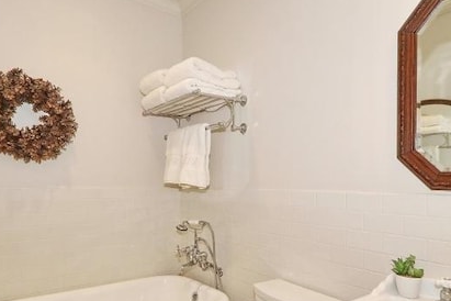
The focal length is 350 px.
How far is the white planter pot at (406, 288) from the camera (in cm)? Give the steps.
Endpoints: (394, 281), (421, 281)
Real span ≈ 9.8 cm
Span in the image = 421 - 394 = 27 px
Distance = focal length × real span / span in the image = 350 × 9.8 / 27 = 127.0 cm
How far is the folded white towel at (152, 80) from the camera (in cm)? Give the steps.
Endpoints: (138, 87), (167, 71)
Real span ≈ 21.7 cm
Span in the image = √((167 - 138)² + (87 - 71)²) = 33 px
Distance = focal length × real span / span in the image = 350 × 21.7 / 33 = 230.2 cm
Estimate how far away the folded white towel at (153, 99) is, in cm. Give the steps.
Endpoints: (141, 102), (165, 89)
Real span ≈ 18.1 cm
Span in the image = √((165 - 141)² + (102 - 89)²) = 27 px
Distance = focal length × real span / span in the image = 350 × 18.1 / 27 = 234.6 cm
